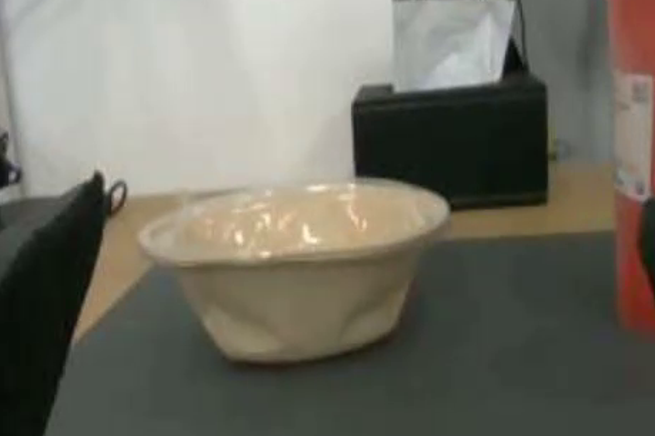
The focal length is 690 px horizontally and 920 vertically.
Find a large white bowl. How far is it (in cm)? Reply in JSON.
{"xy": [296, 272], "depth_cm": 42.2}
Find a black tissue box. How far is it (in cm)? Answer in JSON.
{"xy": [471, 144], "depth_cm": 71.1}
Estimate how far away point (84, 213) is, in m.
0.124
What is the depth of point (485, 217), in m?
0.690
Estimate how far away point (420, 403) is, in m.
0.406
